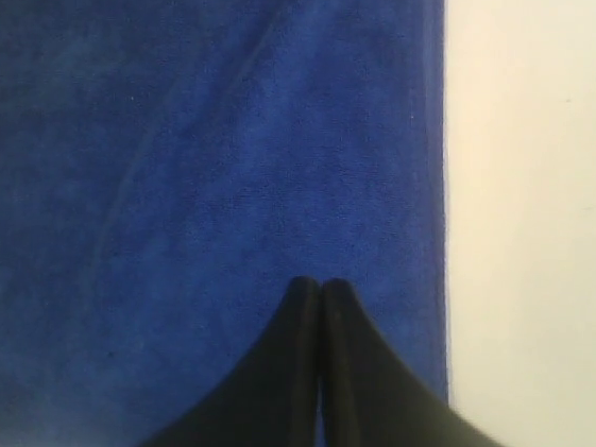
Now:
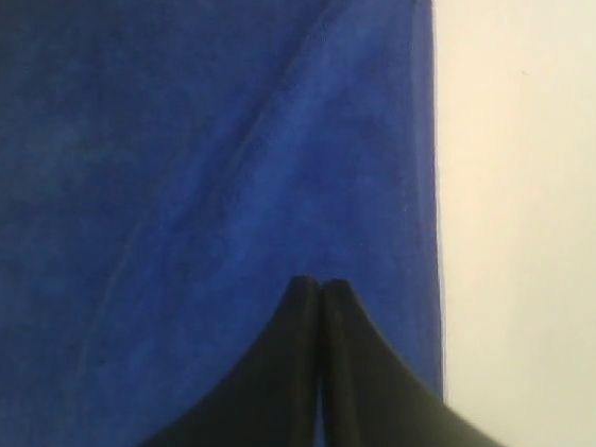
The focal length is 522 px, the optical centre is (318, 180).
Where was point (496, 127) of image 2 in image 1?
[478, 7]
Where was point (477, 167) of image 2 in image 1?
[459, 47]
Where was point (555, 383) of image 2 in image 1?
[534, 248]
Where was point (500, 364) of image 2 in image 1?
[481, 233]
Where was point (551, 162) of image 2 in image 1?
[533, 39]
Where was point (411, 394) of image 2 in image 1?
on the gripper
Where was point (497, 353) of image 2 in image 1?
[478, 222]
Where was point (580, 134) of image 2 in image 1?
[561, 9]
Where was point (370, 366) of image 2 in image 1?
on the gripper
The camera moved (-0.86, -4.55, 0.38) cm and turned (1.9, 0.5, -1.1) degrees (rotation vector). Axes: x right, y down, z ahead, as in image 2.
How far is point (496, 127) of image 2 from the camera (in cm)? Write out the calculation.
Same point in image 1: (478, 7)
Lens distortion: small
Corrected for the turn = (478, 7) rotated by (-1.9, -0.5, 1.1) degrees = (475, 29)
Disparity in y = 29 − 127 = -98 px
Pixels from centre = 29 − 180 = -151 px
Depth = (focal length × move down − pixels from centre × move ahead) ÷ disparity = (522 × (-4.55) − (-151) × 0.38) ÷ (-98) = (-2375.1 − (-57.38)) ÷ (-98) = -2317.72 ÷ (-98) = 23.7 cm
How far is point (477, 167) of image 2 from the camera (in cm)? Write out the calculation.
Same point in image 1: (459, 47)
Lens distortion: small
Corrected for the turn = (459, 47) rotated by (-1.9, -0.5, 1.1) degrees = (455, 68)
Disparity in y = 68 − 167 = -99 px
Pixels from centre = 68 − 180 = -112 px
Depth = (focal length × move down − pixels from centre × move ahead) ÷ disparity = (522 × (-4.55) − (-112) × 0.38) ÷ (-99) = (-2375.1 − (-42.56)) ÷ (-99) = -2332.54 ÷ (-99) = 23.6 cm
